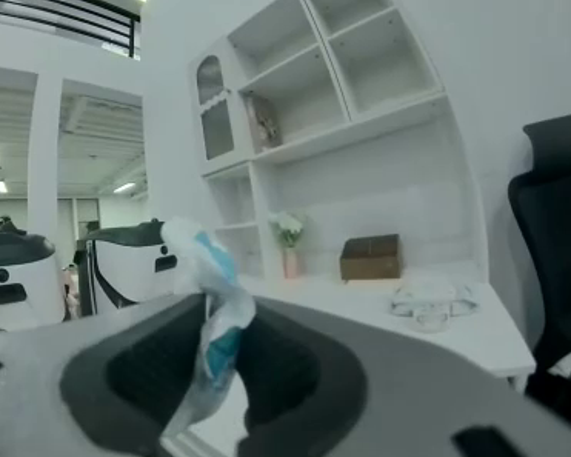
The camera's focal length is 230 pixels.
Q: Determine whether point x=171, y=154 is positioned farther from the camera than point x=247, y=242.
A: yes
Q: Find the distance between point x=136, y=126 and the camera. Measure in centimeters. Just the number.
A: 246.3
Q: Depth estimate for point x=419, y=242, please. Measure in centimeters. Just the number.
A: 84.3
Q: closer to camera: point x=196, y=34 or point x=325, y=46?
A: point x=325, y=46
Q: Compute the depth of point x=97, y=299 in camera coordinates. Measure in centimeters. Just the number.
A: 97.4
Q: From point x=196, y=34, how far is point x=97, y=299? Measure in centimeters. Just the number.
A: 181.3
